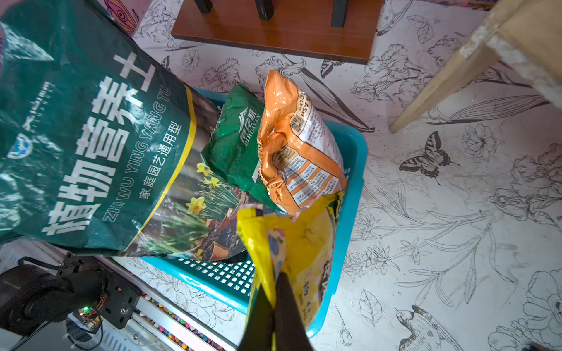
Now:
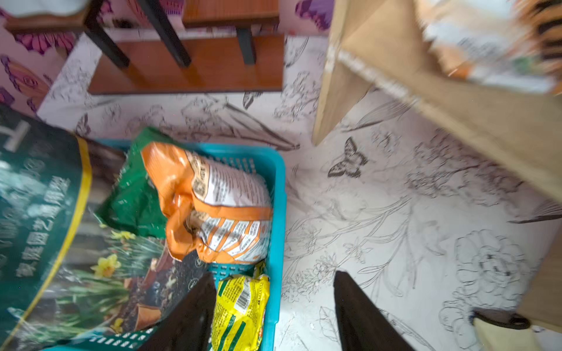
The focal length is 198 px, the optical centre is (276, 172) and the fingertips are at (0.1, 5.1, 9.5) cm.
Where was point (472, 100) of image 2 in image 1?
out of view
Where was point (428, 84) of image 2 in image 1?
out of view
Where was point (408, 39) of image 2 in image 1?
out of view
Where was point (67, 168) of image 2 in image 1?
[180, 114]
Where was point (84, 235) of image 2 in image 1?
[184, 176]
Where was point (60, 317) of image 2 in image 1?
[163, 236]
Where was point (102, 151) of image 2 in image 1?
[201, 102]
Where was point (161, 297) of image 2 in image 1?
[230, 241]
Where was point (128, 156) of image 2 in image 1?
[223, 110]
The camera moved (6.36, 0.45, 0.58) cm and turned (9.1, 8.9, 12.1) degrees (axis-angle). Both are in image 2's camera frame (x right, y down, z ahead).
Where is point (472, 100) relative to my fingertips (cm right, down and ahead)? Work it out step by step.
Same point in image 1: out of view, so can't triangulate
Depth by eye: about 16.2 cm
Right of the camera: about 16.2 cm
Down from the camera: about -5.5 cm
Offset = (right, down, depth) - fingertips = (16.2, -5.5, 16.2) - (0.1, 5.1, 9.5) = (16.1, -10.6, 6.7) cm
Would the fingertips close on that exact spot? no
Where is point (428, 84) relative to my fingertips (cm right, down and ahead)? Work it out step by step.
Same point in image 1: out of view, so can't triangulate
Depth by eye: about 17.0 cm
Right of the camera: about 13.2 cm
Down from the camera: about -7.0 cm
Offset = (right, down, depth) - fingertips = (13.2, -7.0, 17.0) - (0.1, 5.1, 9.5) = (13.1, -12.1, 7.5) cm
Would the fingertips close on that exact spot? no
